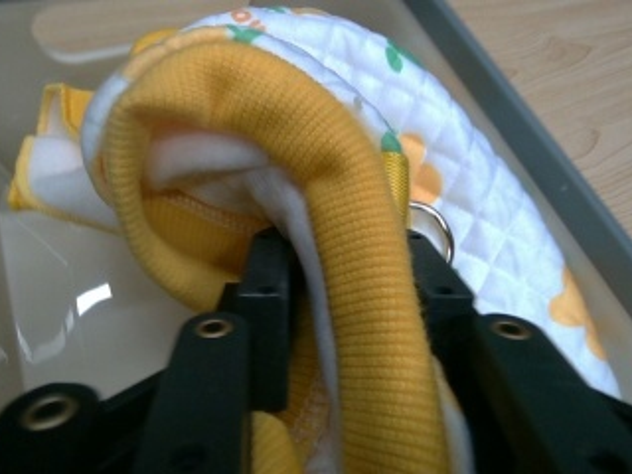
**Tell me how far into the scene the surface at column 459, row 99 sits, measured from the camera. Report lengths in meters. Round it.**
0.16

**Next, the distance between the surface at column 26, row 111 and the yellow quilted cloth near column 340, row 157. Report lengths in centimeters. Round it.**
15

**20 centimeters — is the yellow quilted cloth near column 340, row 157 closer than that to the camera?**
yep

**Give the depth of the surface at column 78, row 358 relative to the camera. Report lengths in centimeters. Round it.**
16

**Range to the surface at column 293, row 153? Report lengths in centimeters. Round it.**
8

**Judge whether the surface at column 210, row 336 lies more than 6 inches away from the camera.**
nope

